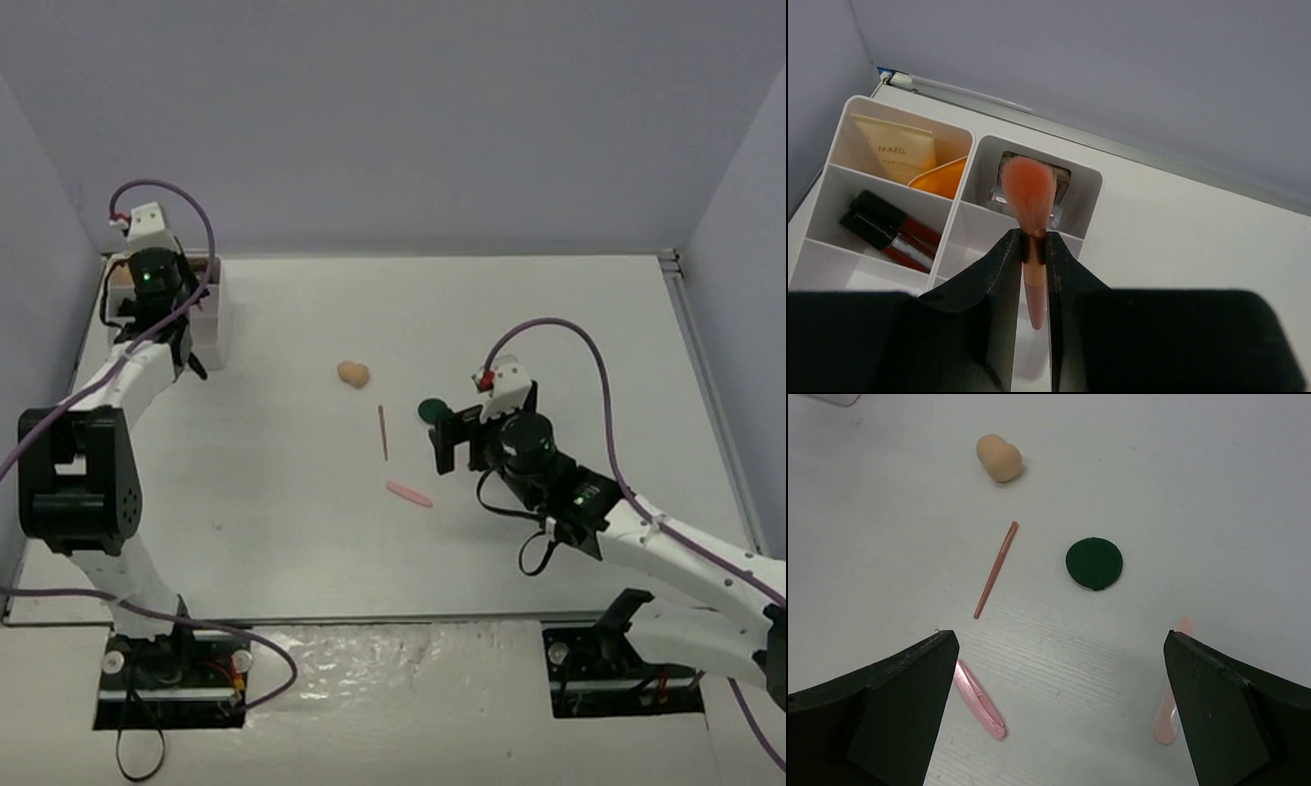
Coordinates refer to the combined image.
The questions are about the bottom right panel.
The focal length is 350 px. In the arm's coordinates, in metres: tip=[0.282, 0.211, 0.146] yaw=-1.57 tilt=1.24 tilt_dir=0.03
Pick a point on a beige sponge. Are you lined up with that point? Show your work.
Beige sponge: at (1000, 457)
Going straight down, the gripper lands at: (1075, 682)
Gap right in the picture ~ -0.069 m
Gap up in the picture ~ 0.211 m
Picture right, in the arm's axes = (cos(yaw), sin(yaw)) = (cos(-1.57), sin(-1.57)) = (0.001, -1.000)
Picture up, in the arm's axes = (-sin(yaw), cos(yaw)) = (1.000, 0.001)
Move = gap right * picture right + gap up * picture up = -0.069 * (0.001, -1.000) + 0.211 * (1.000, 0.001) = (0.211, 0.069) m
New position = tip + move = (0.282, 0.211) + (0.211, 0.069) = (0.493, 0.280) m
Distance to move = sqrt(0.211**2 + 0.069**2) = 0.222 m
Lined up (within 0.02 m)? 0.222 >= 0.02, so no
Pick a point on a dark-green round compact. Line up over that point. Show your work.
Dark-green round compact: at (1094, 563)
Going straight down, the gripper lands at: (1075, 682)
Gap right in the picture ~ 0.019 m
Gap up in the picture ~ 0.105 m
Picture right, in the arm's axes = (cos(yaw), sin(yaw)) = (cos(-1.57), sin(-1.57)) = (0.001, -1.000)
Picture up, in the arm's axes = (-sin(yaw), cos(yaw)) = (1.000, 0.001)
Move = gap right * picture right + gap up * picture up = 0.019 * (0.001, -1.000) + 0.105 * (1.000, 0.001) = (0.105, -0.019) m
New position = tip + move = (0.282, 0.211) + (0.105, -0.019) = (0.387, 0.192) m
Distance to move = sqrt(0.105**2 + (-0.019)**2) = 0.107 m
Lined up before the move (within 0.02 m)? 0.107 >= 0.02, so no
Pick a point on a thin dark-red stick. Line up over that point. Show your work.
Thin dark-red stick: at (996, 569)
Going straight down, the gripper lands at: (1075, 682)
Gap right in the picture ~ -0.072 m
Gap up in the picture ~ 0.104 m
Picture right, in the arm's axes = (cos(yaw), sin(yaw)) = (cos(-1.57), sin(-1.57)) = (0.001, -1.000)
Picture up, in the arm's axes = (-sin(yaw), cos(yaw)) = (1.000, 0.001)
Move = gap right * picture right + gap up * picture up = -0.072 * (0.001, -1.000) + 0.104 * (1.000, 0.001) = (0.104, 0.072) m
New position = tip + move = (0.282, 0.211) + (0.104, 0.072) = (0.386, 0.283) m
Distance to move = sqrt(0.104**2 + 0.072**2) = 0.126 m
Lined up before the move (within 0.02 m)? 0.126 >= 0.02, so no
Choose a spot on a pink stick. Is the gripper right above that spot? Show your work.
Pink stick: at (980, 700)
Going straight down, the gripper lands at: (1075, 682)
Gap right in the picture ~ -0.077 m
Gap up in the picture ~ -0.014 m
Picture right, in the arm's axes = (cos(yaw), sin(yaw)) = (cos(-1.57), sin(-1.57)) = (0.001, -1.000)
Picture up, in the arm's axes = (-sin(yaw), cos(yaw)) = (1.000, 0.001)
Move = gap right * picture right + gap up * picture up = -0.077 * (0.001, -1.000) + (-0.014) * (1.000, 0.001) = (-0.014, 0.077) m
New position = tip + move = (0.282, 0.211) + (-0.014, 0.077) = (0.268, 0.288) m
Distance to move = sqrt((-0.014)**2 + 0.077**2) = 0.078 m
Lined up (within 0.02 m)? 0.078 >= 0.02, so no
